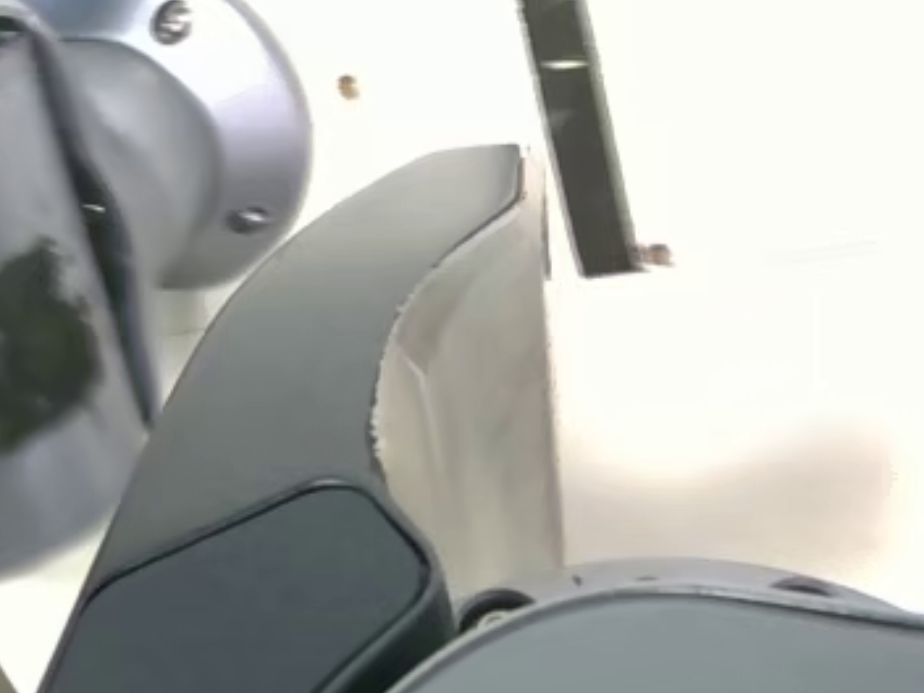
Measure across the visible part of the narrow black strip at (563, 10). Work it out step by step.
Real size: about 1.8 cm
Opposite edges: (523, 20), (587, 5)
Size in the image = sqrt((587 - 523)^2 + (20 - 5)^2) = 66 px
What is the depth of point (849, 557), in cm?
36.6
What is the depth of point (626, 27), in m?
0.281
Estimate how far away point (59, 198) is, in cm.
21.0
